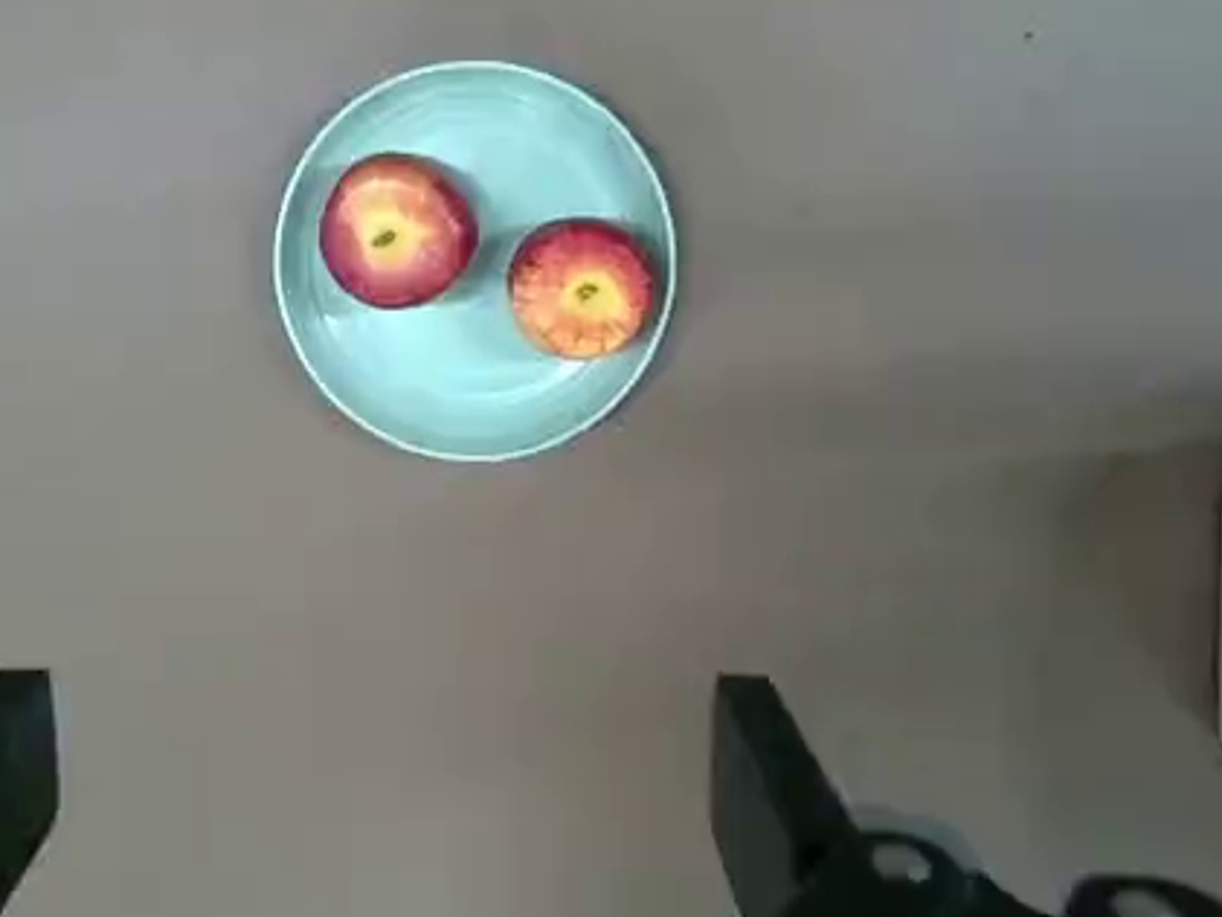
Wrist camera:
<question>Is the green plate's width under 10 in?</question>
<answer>Yes.</answer>
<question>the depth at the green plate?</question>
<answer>22.9 in.</answer>
